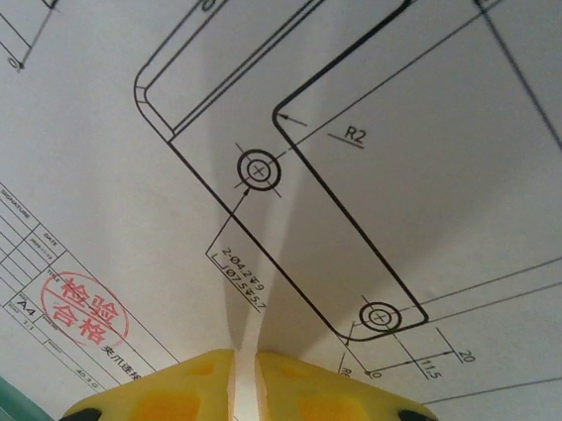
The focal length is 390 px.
vertical distance from gripper axis to the files near (126, 140) (tool frame)? Use centimeters.

5.5cm up

Tell me the sideways offset of the files near (126, 140) relative to the end effector. Use centimeters.

2.2cm to the left

Tell me the distance from the viewpoint to the files near (126, 140). Use centimeters.

6.9cm

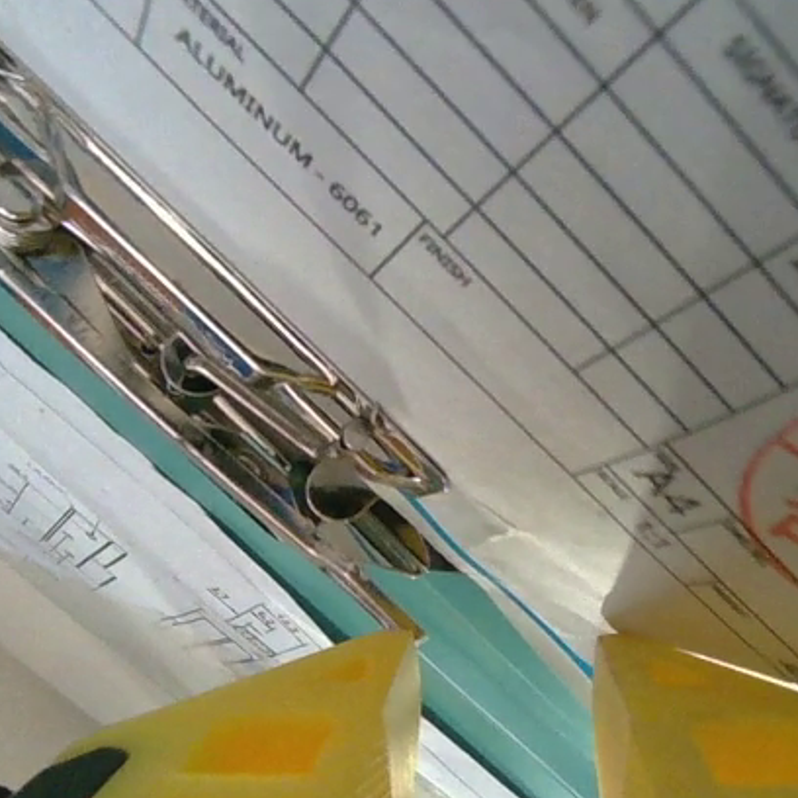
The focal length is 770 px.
vertical distance from gripper axis to the metal clip near (208, 364) (tool frame)? Use centimeters.

3.1cm up

Tell me the sideways offset of the metal clip near (208, 364) relative to the end effector. Use centimeters.

3.9cm to the left

Tell me the distance from the viewpoint to the metal clip near (208, 364). Use centimeters.

9.9cm

